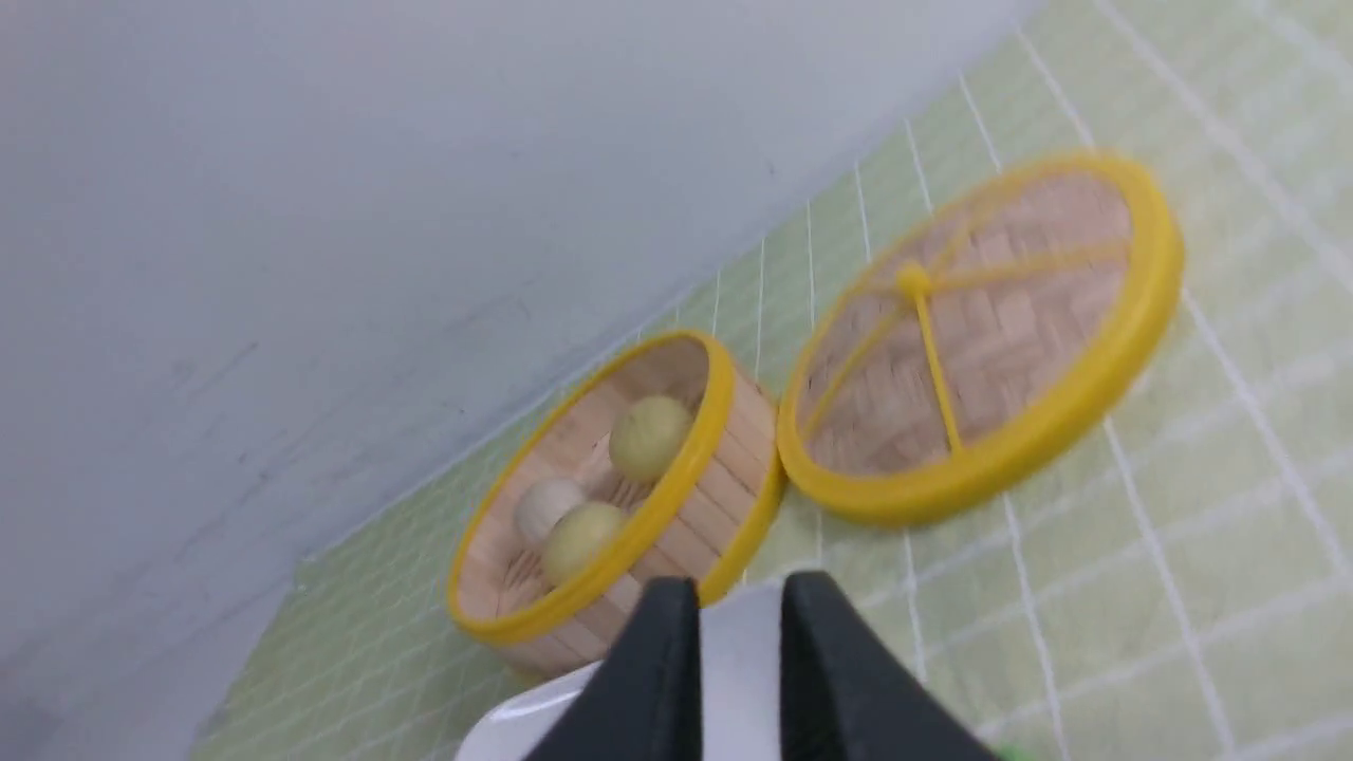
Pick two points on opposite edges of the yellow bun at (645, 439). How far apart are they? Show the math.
Real size ≈ 5.7 cm
Edge pixels: (624, 476), (670, 397)
Size in the image = √((670 - 624)² + (476 - 397)²) = 91 px
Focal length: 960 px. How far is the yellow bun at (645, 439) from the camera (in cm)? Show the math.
Distance = focal length · real size / size in the image = 960 · 5.7 / 91 = 60.1 cm
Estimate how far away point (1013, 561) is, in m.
0.382
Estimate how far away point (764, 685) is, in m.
0.421
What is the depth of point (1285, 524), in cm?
31.3
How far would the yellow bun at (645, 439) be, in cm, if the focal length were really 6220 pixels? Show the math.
Distance = focal length · real size / size in the image = 6220 · 5.7 / 91 = 389.6 cm
